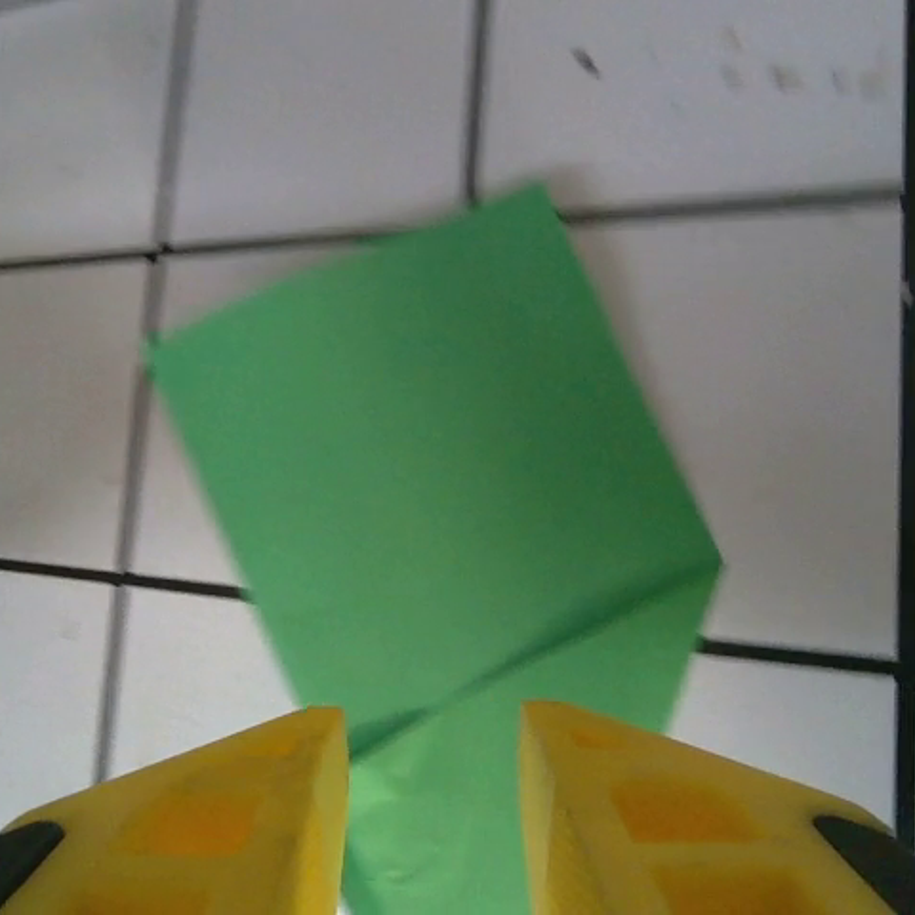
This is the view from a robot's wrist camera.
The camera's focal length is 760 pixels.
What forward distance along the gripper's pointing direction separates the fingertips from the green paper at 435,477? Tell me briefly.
Roughly 3.4 inches.
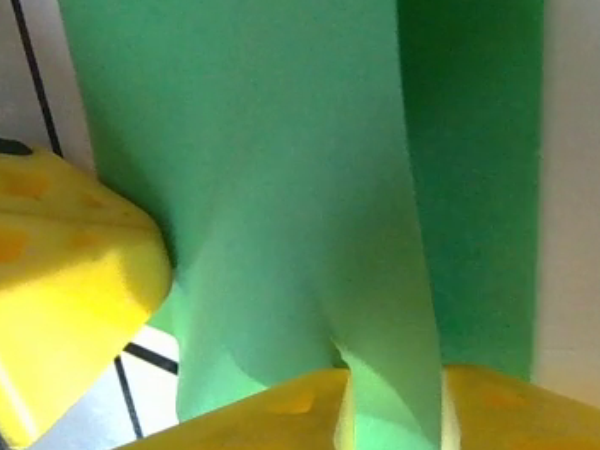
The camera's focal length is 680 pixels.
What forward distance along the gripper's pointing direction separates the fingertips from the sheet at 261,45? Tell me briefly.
Roughly 1.1 inches.
